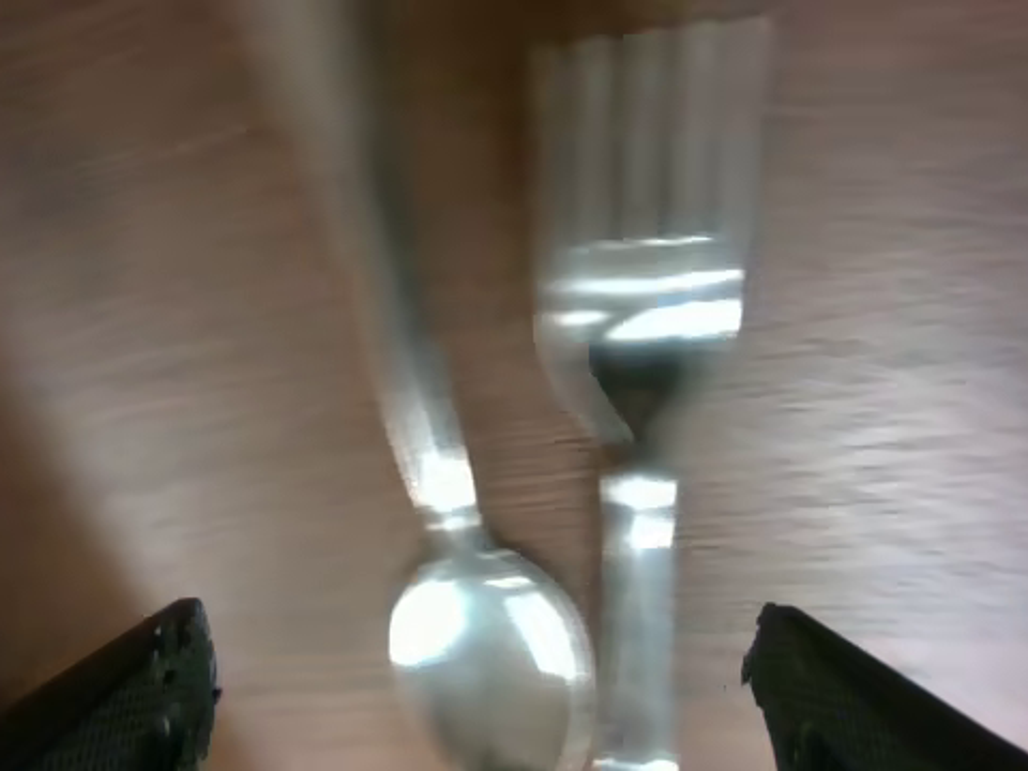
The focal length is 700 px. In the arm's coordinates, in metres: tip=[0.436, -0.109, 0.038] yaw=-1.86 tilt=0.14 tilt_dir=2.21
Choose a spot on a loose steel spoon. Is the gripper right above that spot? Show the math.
Loose steel spoon: at (467, 624)
Spot straight below the gripper: (500, 439)
Gap right in the image ≈ -0.006 m
Gap up in the image ≈ -0.053 m
Image right, in the arm's axes = (cos(yaw), sin(yaw)) = (cos(-1.86), sin(-1.86)) = (-0.285, -0.958)
Image up, in the arm's axes = (-sin(yaw), cos(yaw)) = (0.958, -0.285)
Move = gap right · image right + gap up · image up = -0.006 · (-0.285, -0.958) + (-0.053) · (0.958, -0.285) = (-0.049, 0.021) m
Goal = tip + move = (0.436, -0.109) + (-0.049, 0.021) = (0.387, -0.088) m
Length of the move = √((-0.049)² + 0.021²) = 0.053 m
Lined up (within 0.02 m)? 0.053 ≥ 0.02, so no
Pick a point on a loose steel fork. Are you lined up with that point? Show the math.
Loose steel fork: at (647, 431)
Spot straight below the gripper: (500, 439)
Gap right in the image ≈ 0.028 m
Gap up in the image ≈ 0.004 m
Image right, in the arm's axes = (cos(yaw), sin(yaw)) = (cos(-1.86), sin(-1.86)) = (-0.285, -0.958)
Image up, in the arm's axes = (-sin(yaw), cos(yaw)) = (0.958, -0.285)
Move = gap right · image right + gap up · image up = 0.028 · (-0.285, -0.958) + 0.004 · (0.958, -0.285) = (-0.004, -0.028) m
Goal = tip + move = (0.436, -0.109) + (-0.004, -0.028) = (0.432, -0.137) m
Length of the move = √((-0.004)² + (-0.028)²) = 0.028 m
Lined up (within 0.02 m)? 0.028 ≥ 0.02, so no
